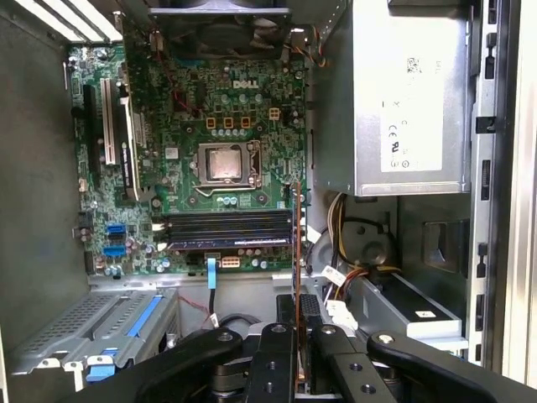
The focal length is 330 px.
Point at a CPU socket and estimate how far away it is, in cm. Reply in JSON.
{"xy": [224, 167], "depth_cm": 35.3}
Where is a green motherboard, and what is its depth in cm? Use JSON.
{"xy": [221, 111], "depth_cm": 35.2}
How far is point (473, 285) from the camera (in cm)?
22.7
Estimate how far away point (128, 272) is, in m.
0.364
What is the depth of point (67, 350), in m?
0.245
